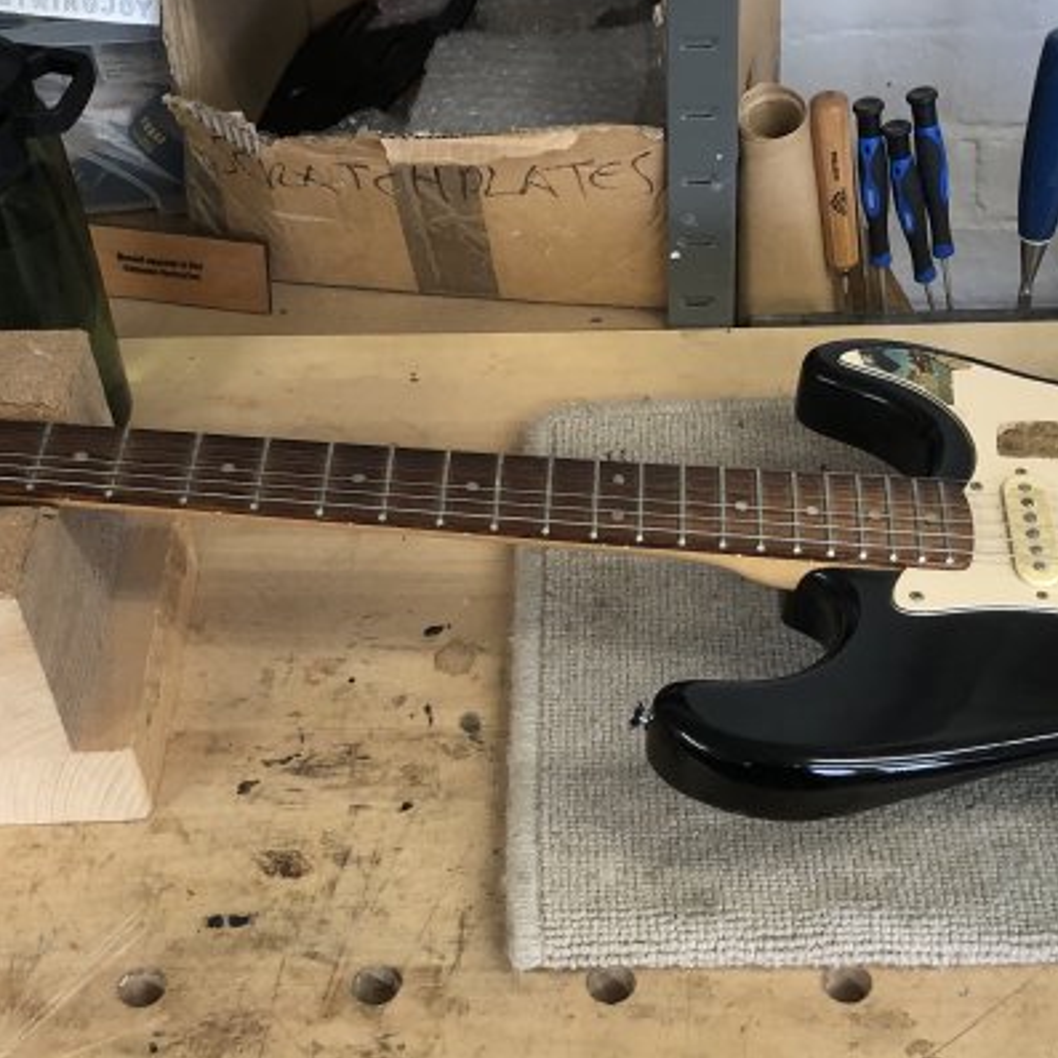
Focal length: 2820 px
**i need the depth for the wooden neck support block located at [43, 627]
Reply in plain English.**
The range from the camera to the wooden neck support block located at [43, 627] is 1.21 m.

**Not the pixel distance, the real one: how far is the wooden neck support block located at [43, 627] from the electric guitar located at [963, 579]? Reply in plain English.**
The Euclidean distance from the wooden neck support block located at [43, 627] to the electric guitar located at [963, 579] measures 0.40 m.

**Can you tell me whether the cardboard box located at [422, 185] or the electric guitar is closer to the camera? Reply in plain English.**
Of the cardboard box located at [422, 185] and the electric guitar, the shallower in depth is the electric guitar.

